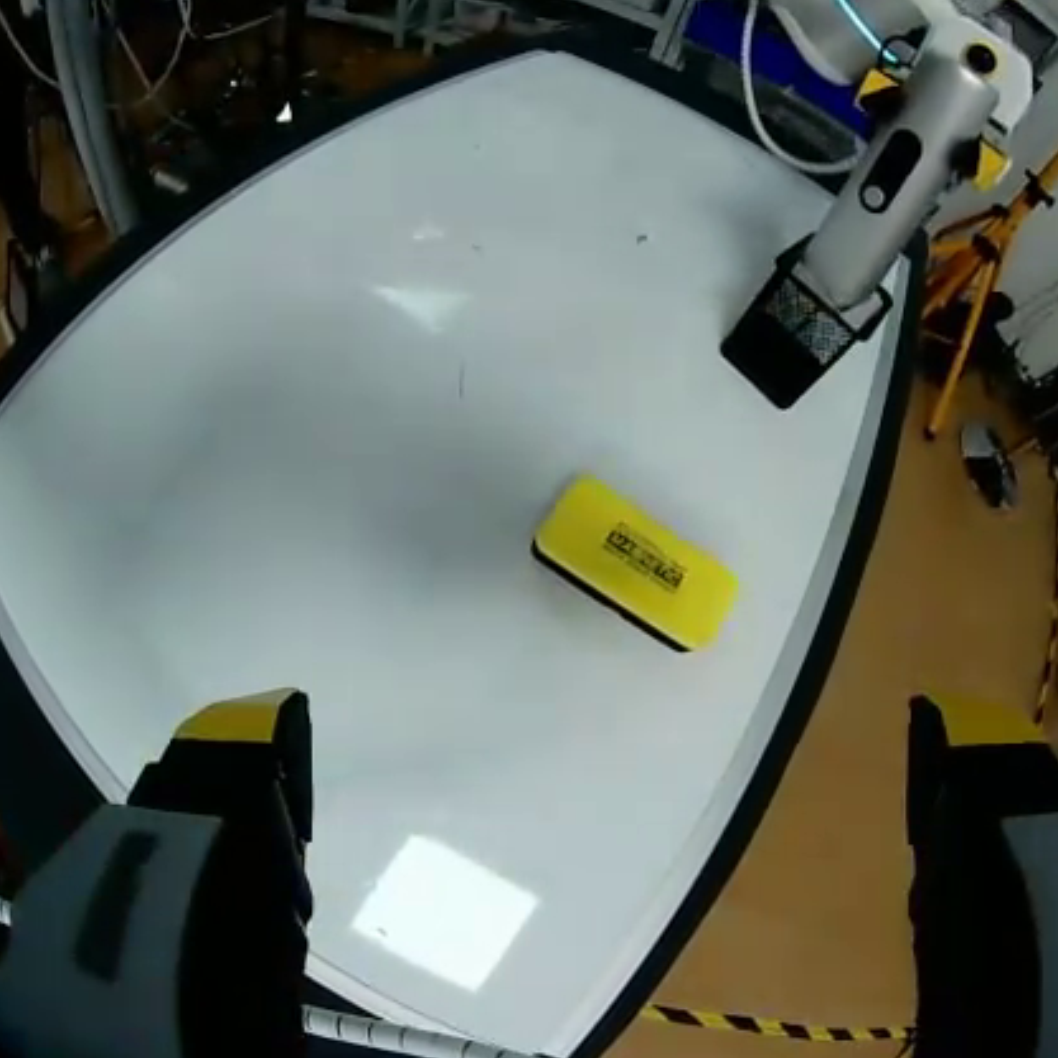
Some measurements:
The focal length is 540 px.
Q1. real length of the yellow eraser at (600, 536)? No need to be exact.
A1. Approximately 11 cm.

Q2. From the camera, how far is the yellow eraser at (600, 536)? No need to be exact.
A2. Close to 28 cm.

